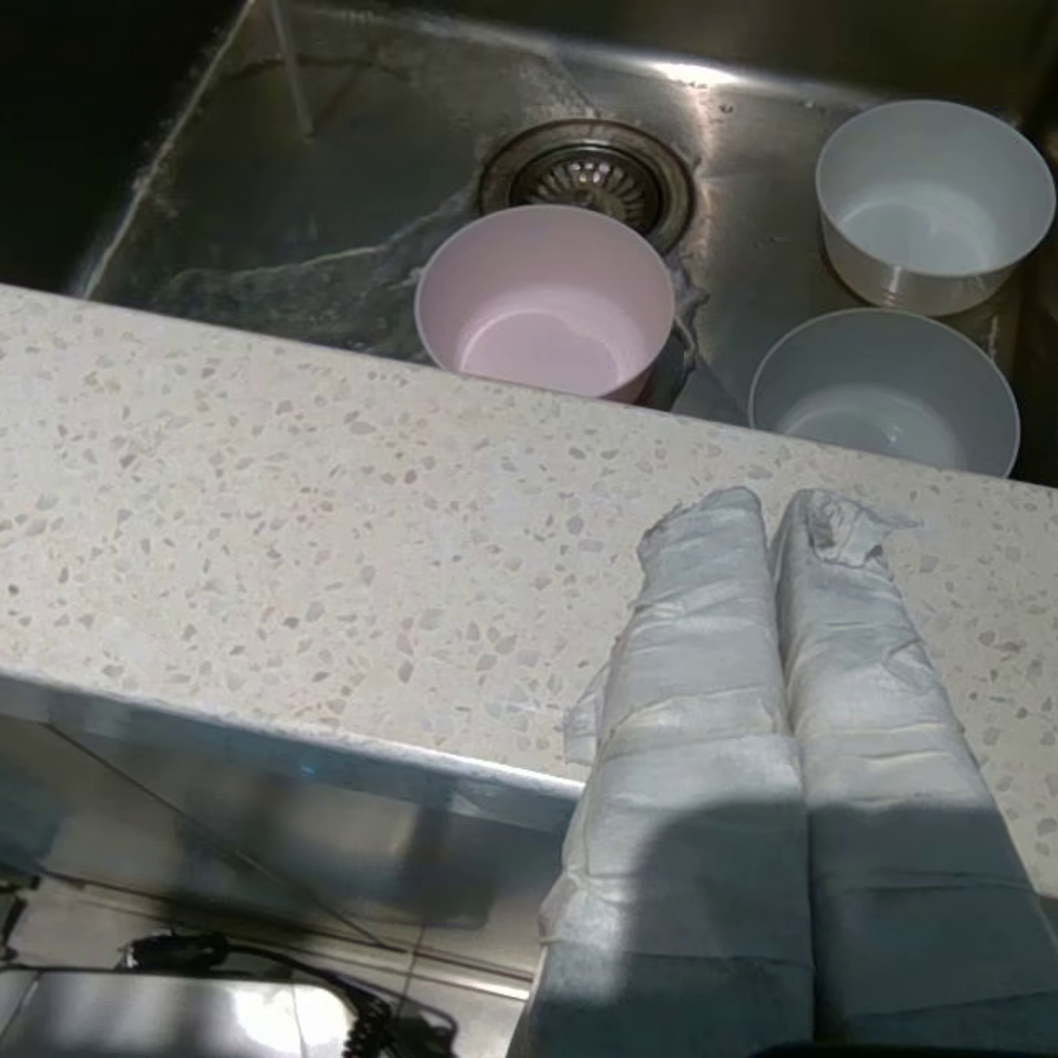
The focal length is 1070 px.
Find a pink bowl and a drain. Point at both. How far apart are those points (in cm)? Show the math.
Pink bowl: at (544, 290), depth ≈ 58.9 cm
Drain: at (602, 167), depth ≈ 62.4 cm
Gap across the image ≈ 8.8 cm
Depth gap = 62.4 − 58.9 = 3.5 cm
Straight-line distance = √(gap across the image² + depth gap²) = √(8.8² + 3.5²) = 9.5 cm
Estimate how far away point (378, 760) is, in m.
0.206
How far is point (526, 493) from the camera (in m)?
0.232
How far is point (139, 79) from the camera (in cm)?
60.1
